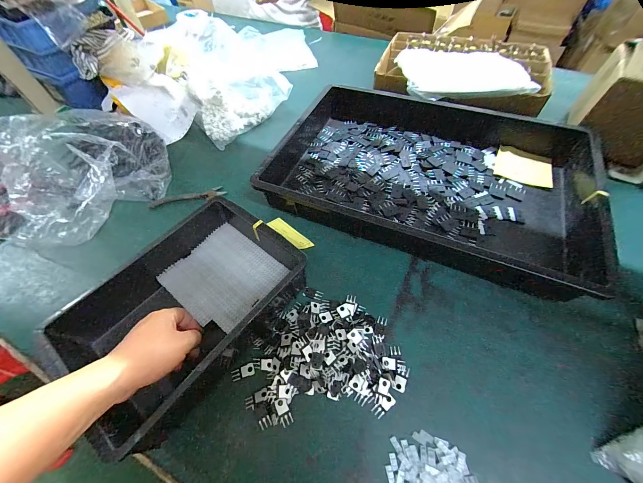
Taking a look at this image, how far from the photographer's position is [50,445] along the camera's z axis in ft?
0.719

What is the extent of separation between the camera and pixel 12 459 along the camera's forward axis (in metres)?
0.196

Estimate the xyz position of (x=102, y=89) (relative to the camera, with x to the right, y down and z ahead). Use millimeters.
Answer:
(-613, -425, 758)

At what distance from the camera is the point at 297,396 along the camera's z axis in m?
0.347

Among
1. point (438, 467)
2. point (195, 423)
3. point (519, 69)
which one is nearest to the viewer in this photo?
point (438, 467)

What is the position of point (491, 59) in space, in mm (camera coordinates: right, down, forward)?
(429, -458, 682)

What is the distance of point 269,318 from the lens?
0.408 metres

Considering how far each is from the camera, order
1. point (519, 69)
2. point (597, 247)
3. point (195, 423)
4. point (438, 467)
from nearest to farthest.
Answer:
point (438, 467), point (195, 423), point (597, 247), point (519, 69)

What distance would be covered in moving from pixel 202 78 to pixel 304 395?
834mm

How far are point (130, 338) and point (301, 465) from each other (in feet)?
0.792

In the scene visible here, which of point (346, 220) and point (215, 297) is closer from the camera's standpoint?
point (215, 297)

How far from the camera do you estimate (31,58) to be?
27.49 inches

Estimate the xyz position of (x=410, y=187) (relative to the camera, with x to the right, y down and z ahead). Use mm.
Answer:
(177, -107, 539)

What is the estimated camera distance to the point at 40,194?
435 millimetres

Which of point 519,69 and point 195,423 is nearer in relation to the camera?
point 195,423

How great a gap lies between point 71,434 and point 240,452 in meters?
0.174

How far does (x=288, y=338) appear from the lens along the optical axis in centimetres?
37.0

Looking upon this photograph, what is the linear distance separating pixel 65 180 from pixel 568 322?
831 mm

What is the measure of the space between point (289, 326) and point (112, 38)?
811mm

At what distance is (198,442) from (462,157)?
67.4 cm

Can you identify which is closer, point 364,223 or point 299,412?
point 299,412

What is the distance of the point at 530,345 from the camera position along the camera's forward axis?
384 mm

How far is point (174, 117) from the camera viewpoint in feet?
2.263
